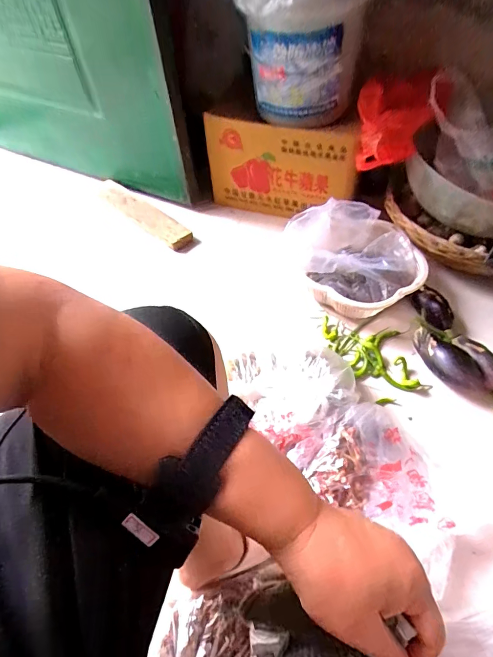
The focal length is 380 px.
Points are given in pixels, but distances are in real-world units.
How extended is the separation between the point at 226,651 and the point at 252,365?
1.300 ft

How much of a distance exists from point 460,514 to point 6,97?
154.4cm

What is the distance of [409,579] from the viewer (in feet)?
0.700

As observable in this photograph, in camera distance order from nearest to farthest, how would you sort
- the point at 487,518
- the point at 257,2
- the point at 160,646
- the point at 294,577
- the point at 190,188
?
the point at 294,577, the point at 160,646, the point at 487,518, the point at 257,2, the point at 190,188

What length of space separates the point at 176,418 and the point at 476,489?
1.920 ft

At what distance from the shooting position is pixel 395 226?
2.830ft

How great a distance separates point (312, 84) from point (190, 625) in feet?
3.028

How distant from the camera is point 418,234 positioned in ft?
2.835

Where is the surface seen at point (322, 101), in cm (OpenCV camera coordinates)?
(16.4, -48.9, 81.0)

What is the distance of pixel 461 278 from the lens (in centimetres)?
83.6

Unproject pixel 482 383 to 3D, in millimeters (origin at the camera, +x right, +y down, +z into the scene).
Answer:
(429, 99, 681)

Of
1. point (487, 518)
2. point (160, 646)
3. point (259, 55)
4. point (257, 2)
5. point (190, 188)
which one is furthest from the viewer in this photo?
point (190, 188)

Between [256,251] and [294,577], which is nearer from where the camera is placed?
[294,577]

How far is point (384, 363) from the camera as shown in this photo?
74.7 centimetres

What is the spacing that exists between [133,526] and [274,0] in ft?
2.340

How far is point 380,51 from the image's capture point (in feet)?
2.477

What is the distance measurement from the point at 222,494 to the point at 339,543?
0.231 ft

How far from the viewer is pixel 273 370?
26.37 inches

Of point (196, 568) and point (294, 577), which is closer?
point (294, 577)

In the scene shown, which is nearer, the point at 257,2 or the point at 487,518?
the point at 487,518

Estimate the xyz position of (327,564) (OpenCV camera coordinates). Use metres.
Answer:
(0.045, 0.130, 0.207)

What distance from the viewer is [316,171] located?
88.2 cm

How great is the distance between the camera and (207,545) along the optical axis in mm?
484
